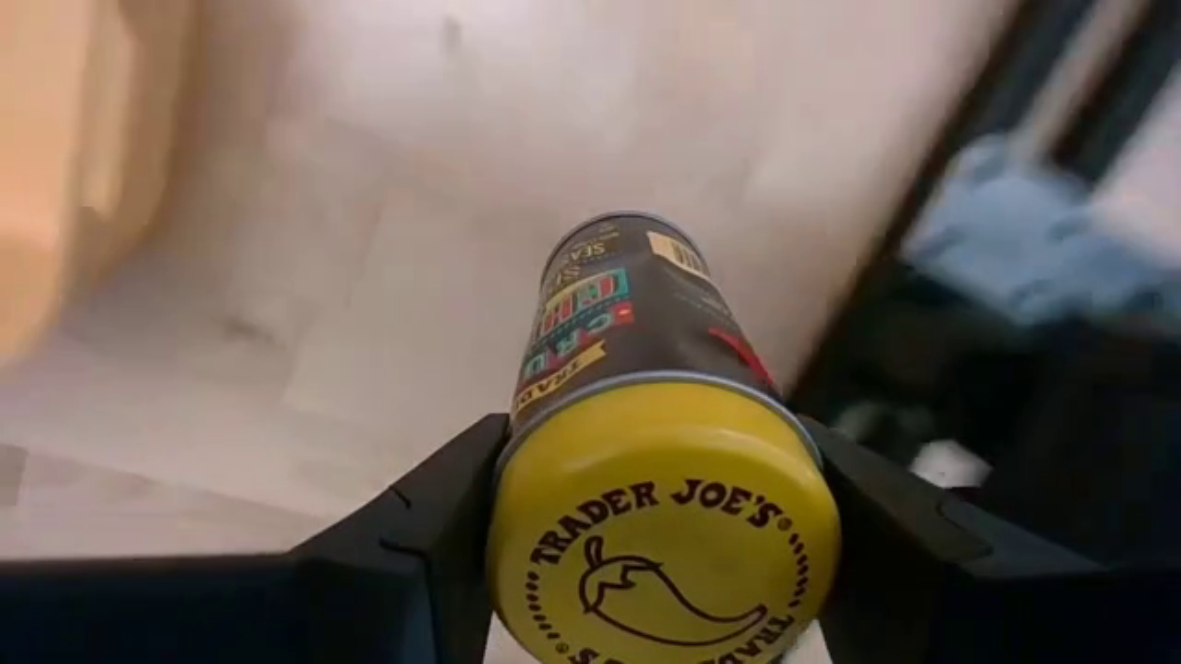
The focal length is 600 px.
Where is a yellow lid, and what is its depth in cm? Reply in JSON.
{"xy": [667, 535], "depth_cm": 7.3}
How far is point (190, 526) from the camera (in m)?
0.249
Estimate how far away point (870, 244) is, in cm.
26.8
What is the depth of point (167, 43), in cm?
18.1
